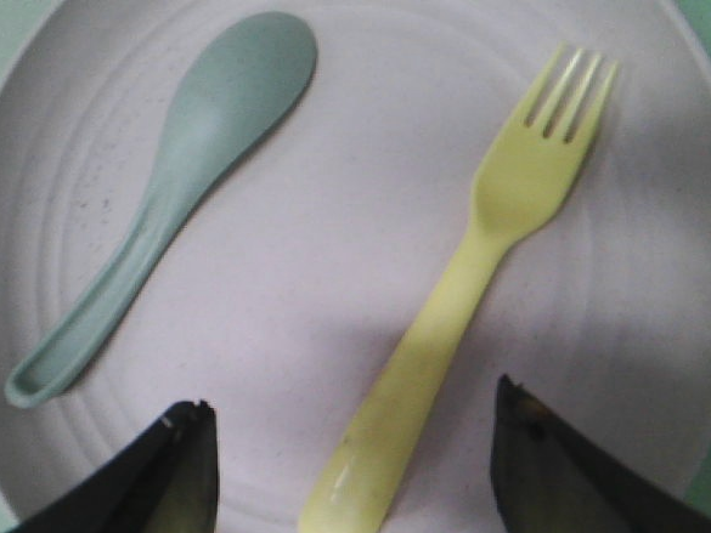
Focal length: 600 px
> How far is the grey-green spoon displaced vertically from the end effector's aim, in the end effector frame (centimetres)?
up 6.3 cm
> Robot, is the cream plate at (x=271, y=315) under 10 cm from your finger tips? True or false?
true
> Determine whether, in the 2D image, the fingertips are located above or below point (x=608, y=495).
above
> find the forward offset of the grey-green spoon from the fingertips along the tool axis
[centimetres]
9.4 cm
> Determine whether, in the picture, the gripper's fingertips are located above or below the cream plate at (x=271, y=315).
below
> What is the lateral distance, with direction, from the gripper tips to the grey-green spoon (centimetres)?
left 3.2 cm
